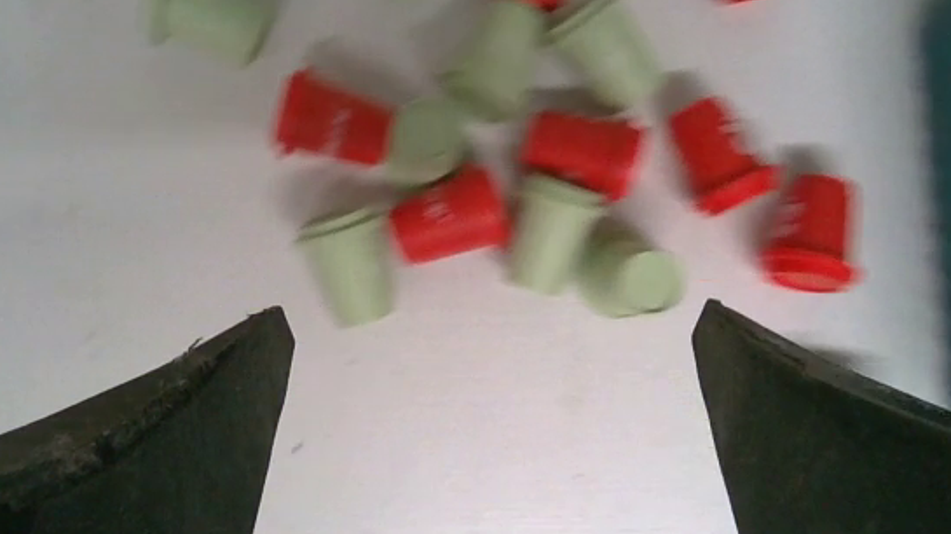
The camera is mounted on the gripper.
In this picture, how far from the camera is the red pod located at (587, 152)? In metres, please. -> about 0.261 m
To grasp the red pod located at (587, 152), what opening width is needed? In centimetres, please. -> about 2.6 cm
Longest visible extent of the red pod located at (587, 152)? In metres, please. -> about 0.043 m
